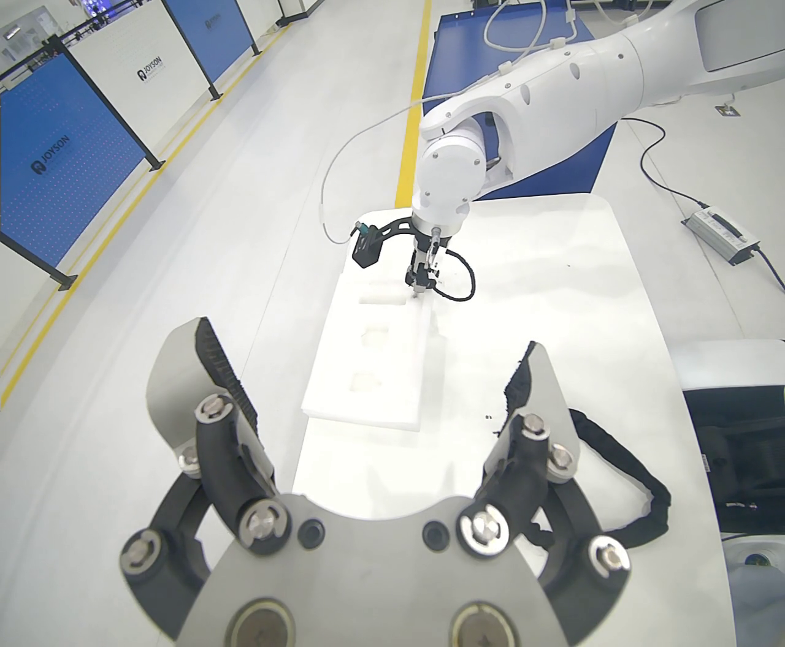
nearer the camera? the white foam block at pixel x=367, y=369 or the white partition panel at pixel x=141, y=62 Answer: The white foam block is closer.
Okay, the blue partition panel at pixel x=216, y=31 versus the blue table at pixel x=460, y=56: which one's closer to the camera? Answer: That would be the blue table.
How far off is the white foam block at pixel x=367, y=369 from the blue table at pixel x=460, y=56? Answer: 82.6 centimeters
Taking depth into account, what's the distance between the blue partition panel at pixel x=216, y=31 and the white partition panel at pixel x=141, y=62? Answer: Best guess: 145.7 centimeters.
